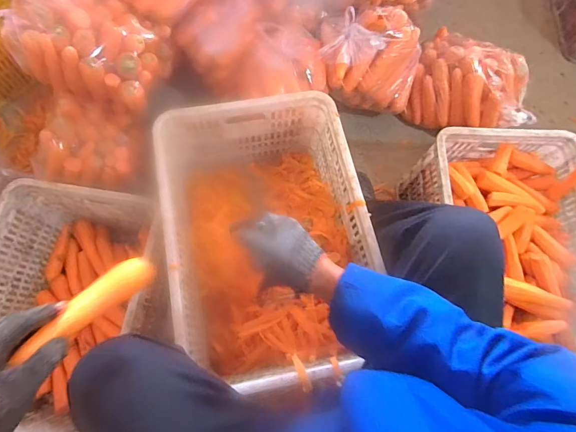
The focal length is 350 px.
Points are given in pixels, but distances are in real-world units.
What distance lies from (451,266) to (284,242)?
25.7 centimetres

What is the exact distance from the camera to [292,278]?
0.470 m

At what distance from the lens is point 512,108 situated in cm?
103.9

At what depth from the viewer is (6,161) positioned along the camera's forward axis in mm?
967

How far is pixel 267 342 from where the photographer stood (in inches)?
31.51

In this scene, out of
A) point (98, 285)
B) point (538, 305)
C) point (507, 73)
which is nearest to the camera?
point (98, 285)

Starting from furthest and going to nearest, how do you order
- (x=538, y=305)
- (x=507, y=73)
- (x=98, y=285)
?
(x=507, y=73)
(x=538, y=305)
(x=98, y=285)

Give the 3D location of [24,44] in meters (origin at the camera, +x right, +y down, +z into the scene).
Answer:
(-0.551, -0.358, 0.719)

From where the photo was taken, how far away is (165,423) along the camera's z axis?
466mm

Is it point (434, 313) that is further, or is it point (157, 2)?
point (157, 2)

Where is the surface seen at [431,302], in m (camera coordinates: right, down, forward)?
(0.178, 0.108, 0.444)

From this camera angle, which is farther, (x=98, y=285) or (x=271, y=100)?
(x=271, y=100)

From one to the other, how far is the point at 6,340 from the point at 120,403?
0.181 meters

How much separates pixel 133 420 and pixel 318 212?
59.8cm

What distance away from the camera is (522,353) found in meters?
0.375

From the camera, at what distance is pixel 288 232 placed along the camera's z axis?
0.471 metres

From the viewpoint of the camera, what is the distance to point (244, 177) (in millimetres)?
980

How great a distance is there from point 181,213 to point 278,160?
338mm

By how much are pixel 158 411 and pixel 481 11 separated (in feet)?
6.581

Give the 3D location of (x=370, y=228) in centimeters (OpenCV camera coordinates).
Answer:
(16.8, 2.6, 72.7)

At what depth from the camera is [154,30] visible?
2.807ft

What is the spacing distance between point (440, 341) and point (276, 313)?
1.558ft

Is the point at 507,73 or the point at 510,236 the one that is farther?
the point at 507,73
